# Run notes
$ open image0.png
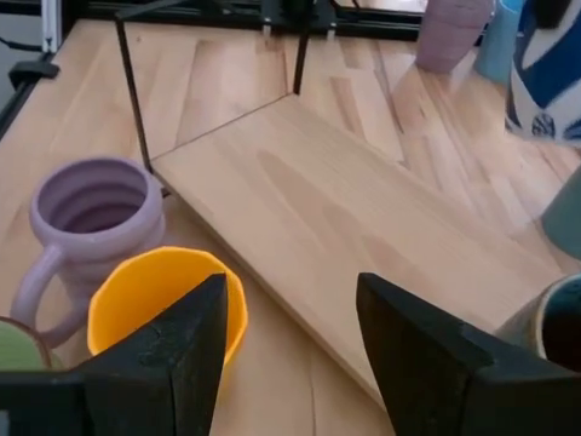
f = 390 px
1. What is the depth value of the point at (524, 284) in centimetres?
33.2 centimetres
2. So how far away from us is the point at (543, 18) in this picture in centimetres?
25.3 centimetres
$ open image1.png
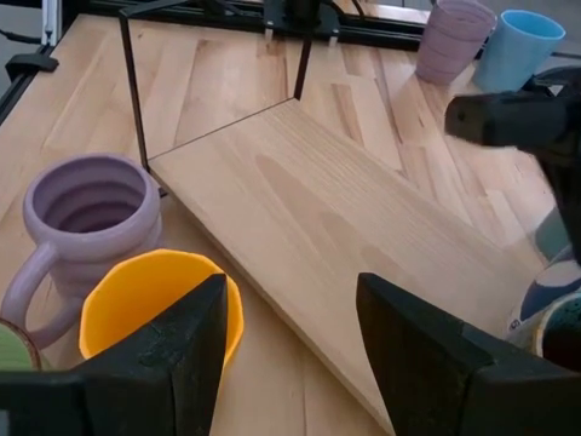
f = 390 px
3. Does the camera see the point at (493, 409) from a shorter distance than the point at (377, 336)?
Yes
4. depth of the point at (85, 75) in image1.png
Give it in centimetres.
50.7 centimetres
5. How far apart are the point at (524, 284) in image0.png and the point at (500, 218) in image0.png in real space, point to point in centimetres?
13.1 centimetres
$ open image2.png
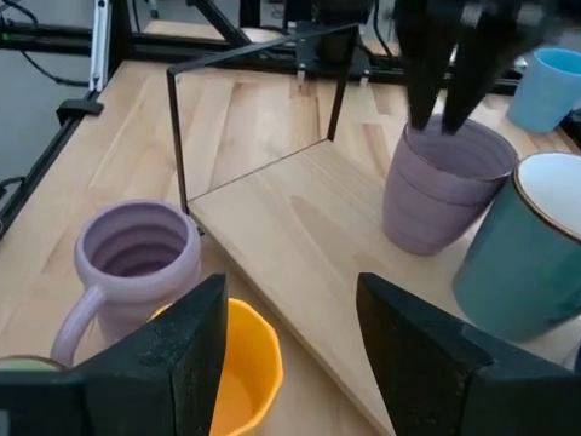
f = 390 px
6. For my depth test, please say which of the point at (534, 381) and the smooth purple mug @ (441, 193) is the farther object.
The smooth purple mug @ (441, 193)
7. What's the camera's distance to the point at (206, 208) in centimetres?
37.7 centimetres
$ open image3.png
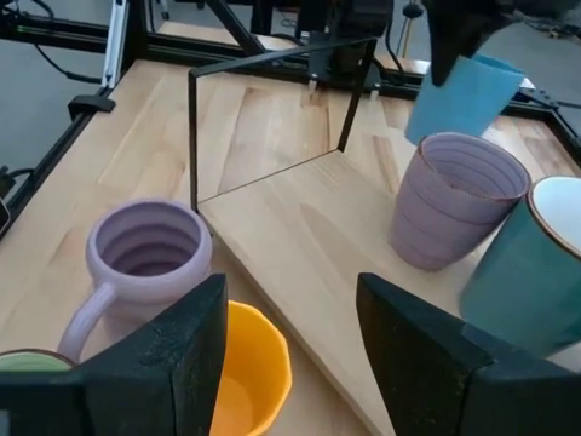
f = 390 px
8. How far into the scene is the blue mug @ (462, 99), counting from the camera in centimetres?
39.5 centimetres
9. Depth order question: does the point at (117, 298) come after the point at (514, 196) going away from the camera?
No
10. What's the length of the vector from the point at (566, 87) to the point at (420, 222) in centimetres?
363.3 centimetres
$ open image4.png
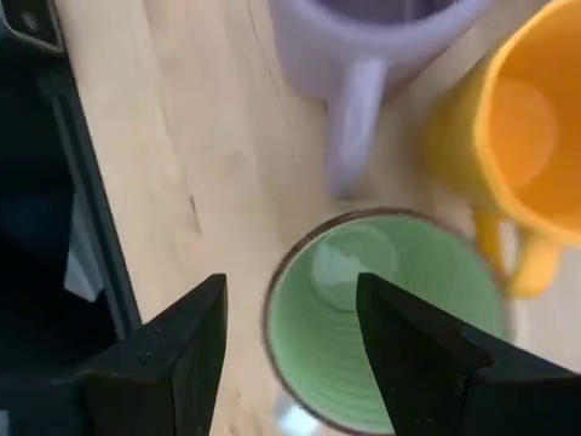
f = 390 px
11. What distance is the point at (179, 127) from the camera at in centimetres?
24.0 centimetres
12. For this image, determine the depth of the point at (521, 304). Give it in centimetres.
24.2 centimetres
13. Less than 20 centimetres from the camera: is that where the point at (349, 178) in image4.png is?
Yes
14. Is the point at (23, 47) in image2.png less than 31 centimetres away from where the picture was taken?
No
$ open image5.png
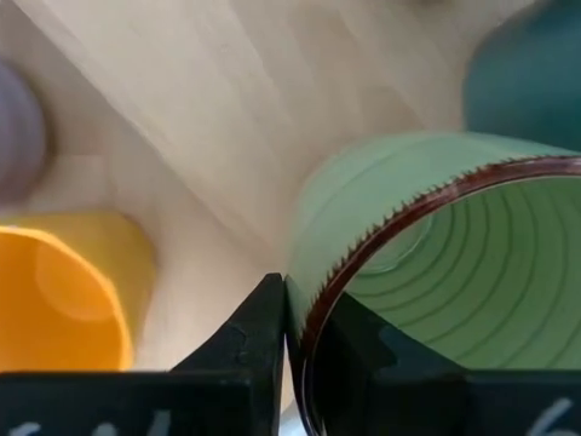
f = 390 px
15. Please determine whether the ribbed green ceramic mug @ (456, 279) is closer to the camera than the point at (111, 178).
Yes
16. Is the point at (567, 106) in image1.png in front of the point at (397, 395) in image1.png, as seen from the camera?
No
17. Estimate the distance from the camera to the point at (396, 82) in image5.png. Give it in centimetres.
19.1 centimetres
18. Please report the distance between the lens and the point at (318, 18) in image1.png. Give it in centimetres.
67.3 centimetres
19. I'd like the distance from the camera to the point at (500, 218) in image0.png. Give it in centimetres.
44.5 centimetres
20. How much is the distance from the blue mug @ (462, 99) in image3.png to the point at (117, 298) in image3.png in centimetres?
35.9 centimetres
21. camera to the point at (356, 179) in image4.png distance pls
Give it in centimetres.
15.8 centimetres
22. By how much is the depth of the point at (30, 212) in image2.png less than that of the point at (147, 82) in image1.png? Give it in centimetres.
11.7 centimetres
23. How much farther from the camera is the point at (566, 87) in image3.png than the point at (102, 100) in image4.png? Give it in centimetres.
293.7 centimetres
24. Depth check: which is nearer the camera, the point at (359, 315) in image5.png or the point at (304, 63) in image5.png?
The point at (359, 315) in image5.png
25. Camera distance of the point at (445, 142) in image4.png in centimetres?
18.0 centimetres
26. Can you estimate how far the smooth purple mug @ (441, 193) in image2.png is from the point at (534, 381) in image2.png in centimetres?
27.0 centimetres
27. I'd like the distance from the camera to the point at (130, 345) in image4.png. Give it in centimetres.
6.3 centimetres
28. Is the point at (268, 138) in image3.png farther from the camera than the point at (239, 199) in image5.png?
Yes
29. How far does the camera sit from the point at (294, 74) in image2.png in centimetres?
69.2 centimetres
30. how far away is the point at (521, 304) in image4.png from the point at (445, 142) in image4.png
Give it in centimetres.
12.6 centimetres
